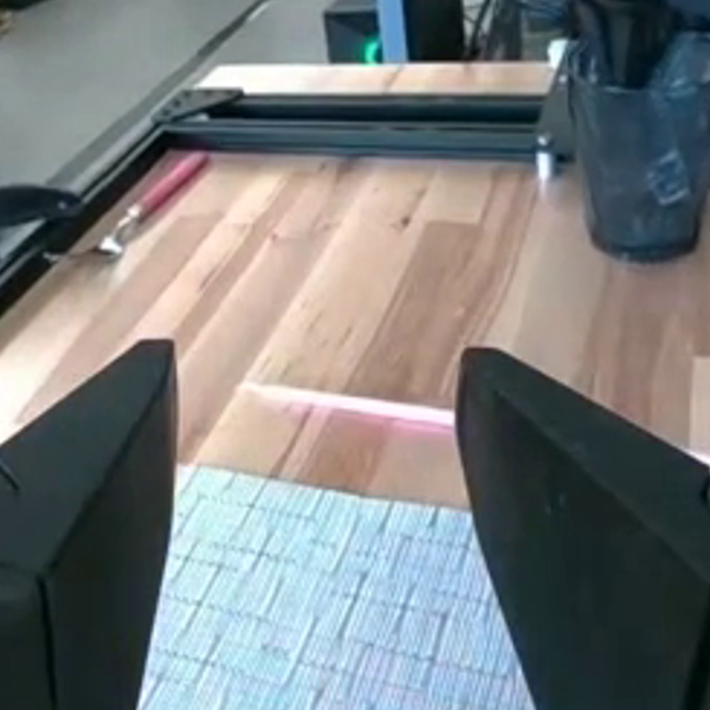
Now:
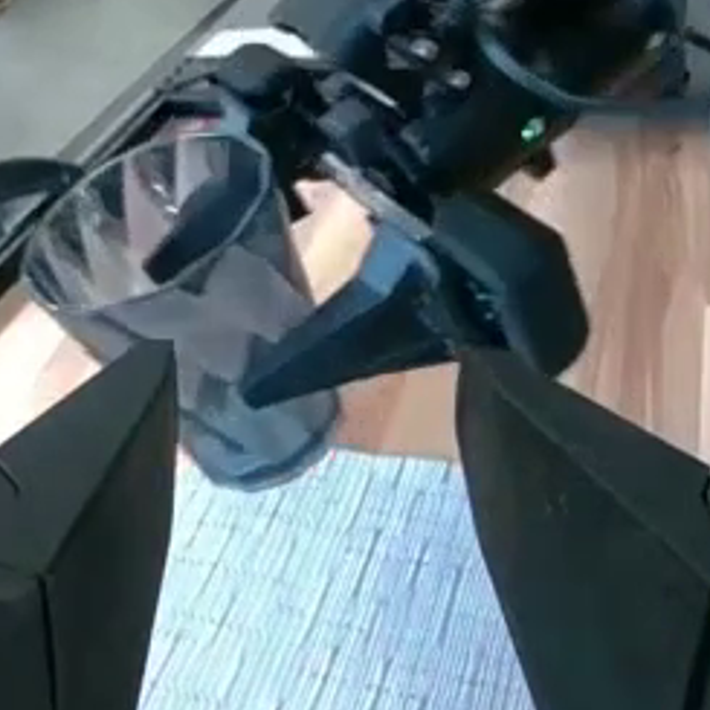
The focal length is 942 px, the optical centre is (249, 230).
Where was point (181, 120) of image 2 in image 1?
[179, 152]
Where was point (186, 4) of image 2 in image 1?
[185, 34]
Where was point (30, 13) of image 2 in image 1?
[31, 36]
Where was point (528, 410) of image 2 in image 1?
on the gripper
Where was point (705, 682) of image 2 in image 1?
on the gripper
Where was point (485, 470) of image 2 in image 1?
on the gripper
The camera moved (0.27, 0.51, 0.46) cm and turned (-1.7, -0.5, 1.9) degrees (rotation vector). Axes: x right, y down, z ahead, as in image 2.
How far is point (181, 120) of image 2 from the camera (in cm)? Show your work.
In image 1: (179, 152)
Lens distortion: small
Without the rotation = (179, 152) rotated by (1.7, 0.5, -1.9) degrees = (184, 126)
Shift in y = 126 - 120 = 6 px, too small to triangulate
Estimated depth ≈ 85.5 cm
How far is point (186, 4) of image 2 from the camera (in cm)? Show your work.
In image 1: (185, 34)
Lens distortion: small
Without the rotation = (185, 34) rotated by (1.7, 0.5, -1.9) degrees = (186, 7)
Shift in y = 7 - 4 = 3 px, too small to triangulate
Estimated depth ≈ 430.4 cm
